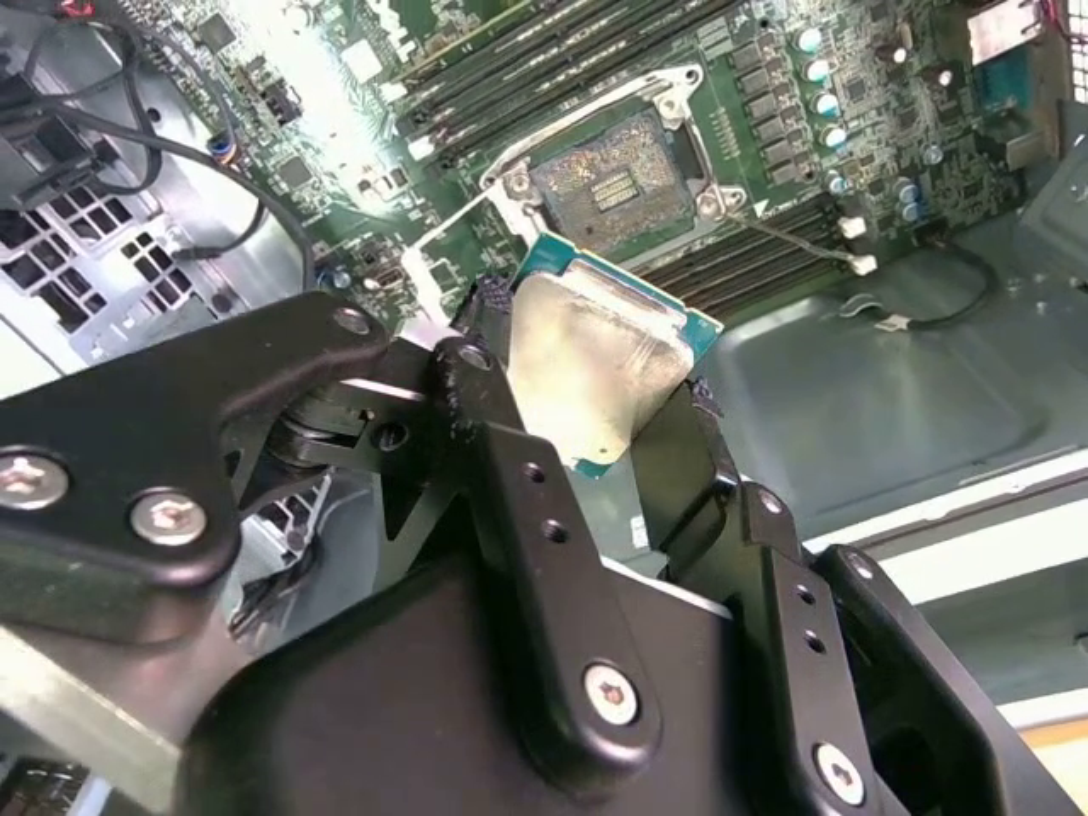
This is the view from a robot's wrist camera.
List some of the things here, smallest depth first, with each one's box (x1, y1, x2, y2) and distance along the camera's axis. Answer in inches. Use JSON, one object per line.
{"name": "metal server chassis", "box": [0, 279, 1078, 816], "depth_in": 2.6}
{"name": "green computer motherboard", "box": [122, 0, 1022, 326], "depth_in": 11.4}

